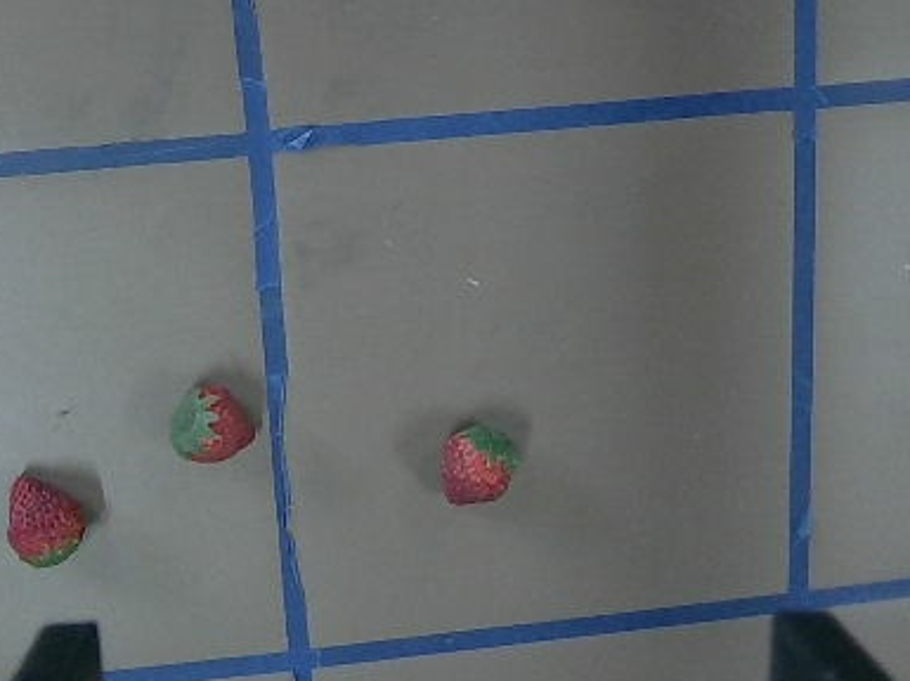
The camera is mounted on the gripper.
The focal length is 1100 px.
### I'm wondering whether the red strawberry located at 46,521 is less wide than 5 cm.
Yes

